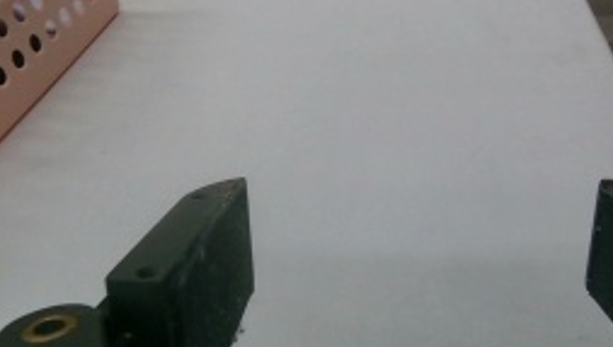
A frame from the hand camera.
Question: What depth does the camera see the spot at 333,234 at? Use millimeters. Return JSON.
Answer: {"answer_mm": 176}

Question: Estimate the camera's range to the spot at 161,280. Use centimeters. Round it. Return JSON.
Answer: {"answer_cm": 7}

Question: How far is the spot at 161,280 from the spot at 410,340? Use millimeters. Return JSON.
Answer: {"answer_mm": 91}

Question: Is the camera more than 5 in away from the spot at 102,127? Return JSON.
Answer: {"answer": true}

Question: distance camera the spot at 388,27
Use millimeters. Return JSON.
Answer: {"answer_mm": 275}

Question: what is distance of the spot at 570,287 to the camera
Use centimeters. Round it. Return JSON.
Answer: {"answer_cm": 14}

